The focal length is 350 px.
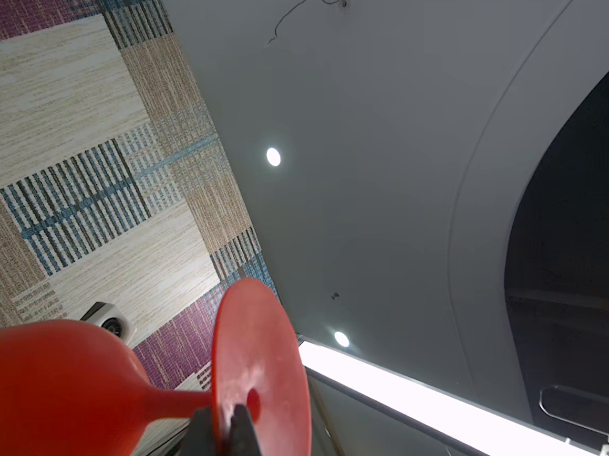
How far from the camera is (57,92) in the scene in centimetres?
53.3

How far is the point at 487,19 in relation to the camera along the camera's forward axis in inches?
54.00

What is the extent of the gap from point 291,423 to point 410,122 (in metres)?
1.709

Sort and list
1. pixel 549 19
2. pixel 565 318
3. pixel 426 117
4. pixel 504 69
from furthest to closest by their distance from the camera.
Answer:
pixel 565 318
pixel 426 117
pixel 504 69
pixel 549 19

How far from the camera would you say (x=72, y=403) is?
14.0 cm

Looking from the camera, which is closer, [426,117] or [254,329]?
[254,329]

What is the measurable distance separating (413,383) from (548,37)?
45.73 inches

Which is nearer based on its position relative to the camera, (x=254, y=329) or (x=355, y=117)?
(x=254, y=329)

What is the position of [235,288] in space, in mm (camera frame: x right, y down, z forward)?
(-25, 20, 119)

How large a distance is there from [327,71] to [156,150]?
1.355 metres

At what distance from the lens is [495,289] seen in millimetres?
1904

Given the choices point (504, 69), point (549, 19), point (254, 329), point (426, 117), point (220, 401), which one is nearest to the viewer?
point (220, 401)

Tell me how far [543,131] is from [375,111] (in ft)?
2.012

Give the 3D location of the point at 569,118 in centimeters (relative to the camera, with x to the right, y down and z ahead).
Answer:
(83.5, -33.8, 140.6)

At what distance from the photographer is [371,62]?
1673 mm

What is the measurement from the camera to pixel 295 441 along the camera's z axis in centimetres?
14.0

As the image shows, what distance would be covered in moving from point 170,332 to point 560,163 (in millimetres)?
1548

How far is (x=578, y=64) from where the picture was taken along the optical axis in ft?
4.334

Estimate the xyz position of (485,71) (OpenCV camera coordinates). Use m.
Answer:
(0.618, -0.528, 1.457)

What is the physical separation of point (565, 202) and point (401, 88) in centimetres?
81.3

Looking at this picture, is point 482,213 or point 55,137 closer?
point 55,137

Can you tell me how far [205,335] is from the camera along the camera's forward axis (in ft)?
2.518

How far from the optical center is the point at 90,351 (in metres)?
0.155
